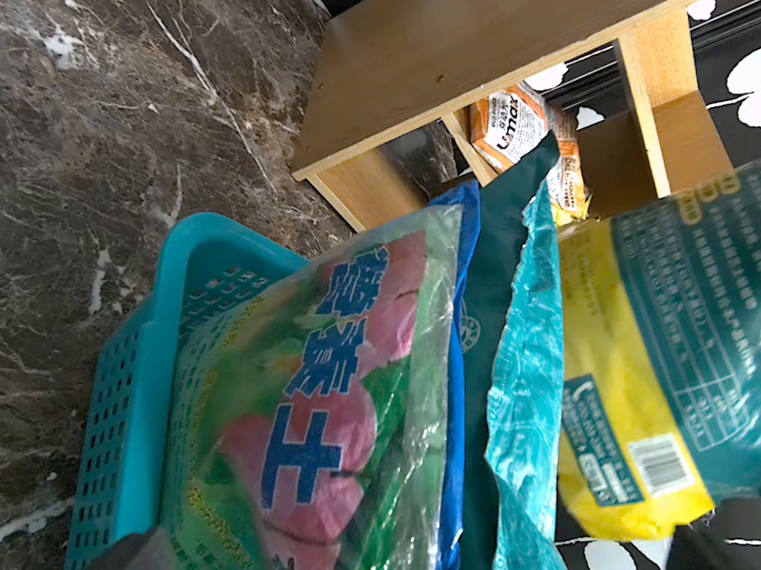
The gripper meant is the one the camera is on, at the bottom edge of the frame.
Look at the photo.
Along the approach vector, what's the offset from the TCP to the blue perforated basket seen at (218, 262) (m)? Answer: roughly 0.170 m
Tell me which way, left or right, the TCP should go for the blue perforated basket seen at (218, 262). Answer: left
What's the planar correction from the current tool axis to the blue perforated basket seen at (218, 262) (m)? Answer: left by 0.103 m; down by 0.029 m
